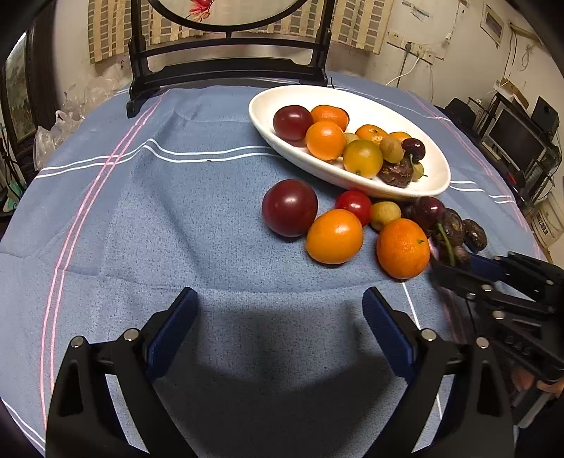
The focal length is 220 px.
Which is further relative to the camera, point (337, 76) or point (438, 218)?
point (337, 76)

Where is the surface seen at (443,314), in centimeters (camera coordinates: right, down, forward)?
(13.3, 6.7, 12.8)

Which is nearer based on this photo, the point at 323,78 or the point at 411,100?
the point at 323,78

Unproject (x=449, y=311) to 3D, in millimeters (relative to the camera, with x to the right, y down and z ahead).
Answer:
(141, 67, 130)

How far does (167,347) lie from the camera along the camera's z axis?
0.234 feet

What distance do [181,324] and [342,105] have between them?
351 millimetres

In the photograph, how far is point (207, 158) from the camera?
200 millimetres

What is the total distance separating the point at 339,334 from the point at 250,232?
92 millimetres

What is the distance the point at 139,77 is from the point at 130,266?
0.37m

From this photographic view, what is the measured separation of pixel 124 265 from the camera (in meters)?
0.12

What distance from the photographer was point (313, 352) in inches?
4.32

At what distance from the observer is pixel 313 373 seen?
0.10 m

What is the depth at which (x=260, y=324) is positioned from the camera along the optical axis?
0.12m

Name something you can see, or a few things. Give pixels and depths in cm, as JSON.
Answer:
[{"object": "white oval plate", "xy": [437, 176], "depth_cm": 19.9}, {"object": "dark plum", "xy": [290, 207], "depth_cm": 13.4}, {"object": "black wooden stand", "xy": [226, 76], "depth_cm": 31.3}, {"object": "red tomato", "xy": [353, 204], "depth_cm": 15.1}]

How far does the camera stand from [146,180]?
16.0cm

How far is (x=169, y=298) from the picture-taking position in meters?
0.12

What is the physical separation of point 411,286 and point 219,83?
0.44 m
